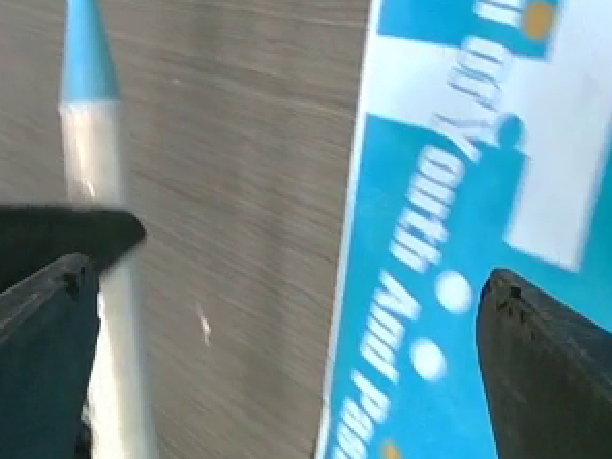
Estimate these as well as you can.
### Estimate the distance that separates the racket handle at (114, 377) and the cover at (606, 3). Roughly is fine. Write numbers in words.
eight inches

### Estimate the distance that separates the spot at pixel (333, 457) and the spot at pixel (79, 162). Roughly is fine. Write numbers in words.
six inches

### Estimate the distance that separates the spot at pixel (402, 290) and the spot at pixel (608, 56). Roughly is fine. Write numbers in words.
four inches

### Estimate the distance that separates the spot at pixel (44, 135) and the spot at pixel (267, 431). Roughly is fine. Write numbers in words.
eleven inches

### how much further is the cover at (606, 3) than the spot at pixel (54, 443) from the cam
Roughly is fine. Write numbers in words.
four inches

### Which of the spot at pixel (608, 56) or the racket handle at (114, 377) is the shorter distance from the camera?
the spot at pixel (608, 56)

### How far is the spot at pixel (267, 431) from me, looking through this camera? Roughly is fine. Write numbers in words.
fifteen inches

